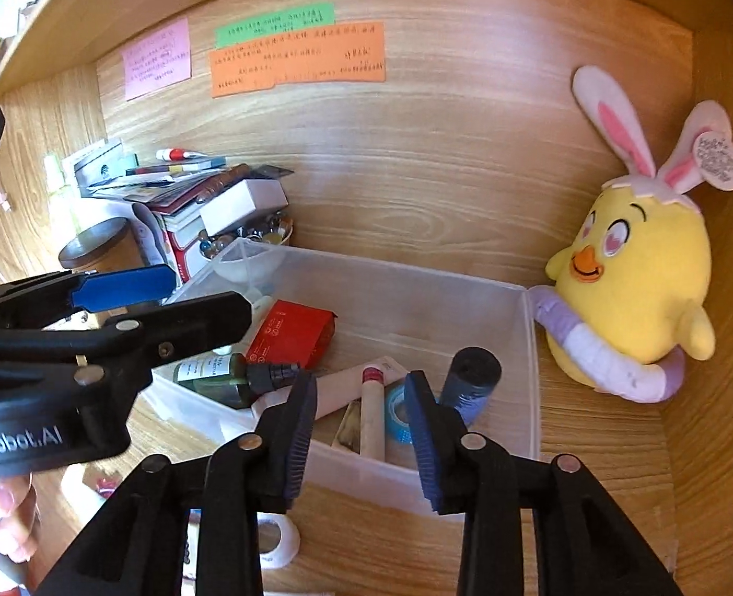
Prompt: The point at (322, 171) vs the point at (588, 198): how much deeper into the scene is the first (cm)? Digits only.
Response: 7

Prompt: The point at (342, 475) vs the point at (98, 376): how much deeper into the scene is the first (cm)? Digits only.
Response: 10

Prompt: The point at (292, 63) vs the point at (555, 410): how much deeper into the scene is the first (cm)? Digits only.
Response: 4

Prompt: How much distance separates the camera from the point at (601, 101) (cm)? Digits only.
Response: 18

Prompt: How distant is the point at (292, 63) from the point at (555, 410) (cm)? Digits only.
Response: 41

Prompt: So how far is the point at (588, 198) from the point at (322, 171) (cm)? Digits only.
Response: 28

